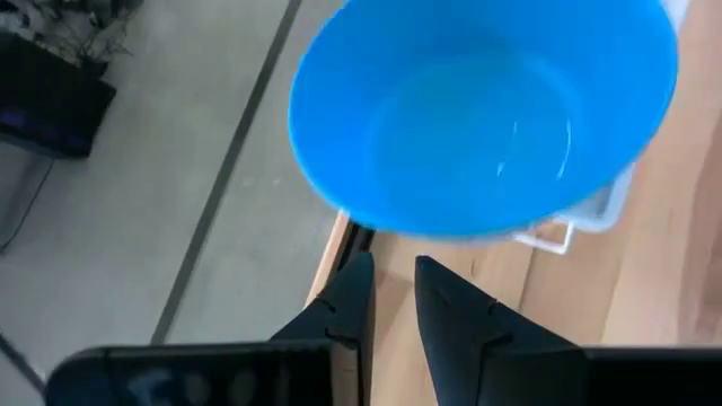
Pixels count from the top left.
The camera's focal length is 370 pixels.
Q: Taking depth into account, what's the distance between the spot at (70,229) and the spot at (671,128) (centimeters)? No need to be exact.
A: 247
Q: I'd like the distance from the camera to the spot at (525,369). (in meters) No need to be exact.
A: 0.05
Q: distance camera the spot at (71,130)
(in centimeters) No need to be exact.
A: 195
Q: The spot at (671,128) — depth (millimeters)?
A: 258
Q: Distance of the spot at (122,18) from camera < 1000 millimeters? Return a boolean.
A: false
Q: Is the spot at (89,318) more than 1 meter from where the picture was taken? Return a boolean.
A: true
